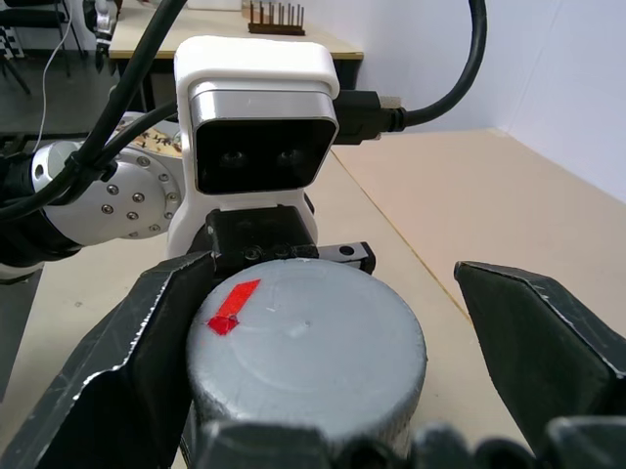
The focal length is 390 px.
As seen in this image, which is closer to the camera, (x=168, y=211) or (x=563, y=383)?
(x=563, y=383)

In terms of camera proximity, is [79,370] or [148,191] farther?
[148,191]

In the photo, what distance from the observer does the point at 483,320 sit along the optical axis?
0.088m

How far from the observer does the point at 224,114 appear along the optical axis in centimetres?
10.2

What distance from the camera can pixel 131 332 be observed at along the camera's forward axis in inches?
2.38

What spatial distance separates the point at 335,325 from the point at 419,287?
1.171 ft

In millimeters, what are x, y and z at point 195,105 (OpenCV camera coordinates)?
(-31, -35, 105)

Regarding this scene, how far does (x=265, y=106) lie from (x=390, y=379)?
76 millimetres

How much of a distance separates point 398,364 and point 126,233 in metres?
0.188

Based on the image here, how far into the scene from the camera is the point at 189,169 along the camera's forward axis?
0.404 ft

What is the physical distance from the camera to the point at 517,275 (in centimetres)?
7.8

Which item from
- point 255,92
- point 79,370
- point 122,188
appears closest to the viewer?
point 79,370

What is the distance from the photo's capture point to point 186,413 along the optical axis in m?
0.071

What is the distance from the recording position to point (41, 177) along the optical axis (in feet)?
0.637

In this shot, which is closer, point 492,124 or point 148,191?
point 148,191

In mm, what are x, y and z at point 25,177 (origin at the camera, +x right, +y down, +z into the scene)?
(-144, -29, 196)

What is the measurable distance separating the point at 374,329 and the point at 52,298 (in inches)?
14.44

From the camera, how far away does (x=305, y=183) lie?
14.1 centimetres

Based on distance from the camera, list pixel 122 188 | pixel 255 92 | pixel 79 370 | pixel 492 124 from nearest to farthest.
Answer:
pixel 79 370, pixel 255 92, pixel 122 188, pixel 492 124

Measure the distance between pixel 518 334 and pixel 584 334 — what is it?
1.4 cm

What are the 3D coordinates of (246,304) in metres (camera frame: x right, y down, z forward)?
(-0.013, 0.015, 0.083)

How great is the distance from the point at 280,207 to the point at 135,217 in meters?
0.102

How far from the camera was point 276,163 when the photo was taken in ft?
0.414
